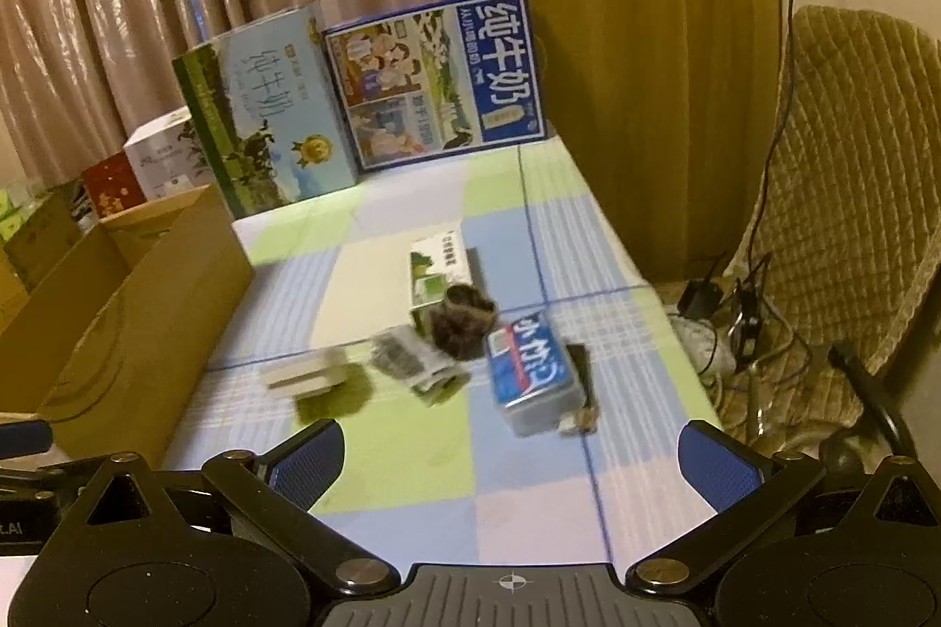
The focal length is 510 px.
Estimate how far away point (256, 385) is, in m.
0.42
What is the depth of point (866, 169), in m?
0.57
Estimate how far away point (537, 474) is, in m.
0.32
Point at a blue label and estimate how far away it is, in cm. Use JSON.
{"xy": [526, 357], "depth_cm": 35.0}
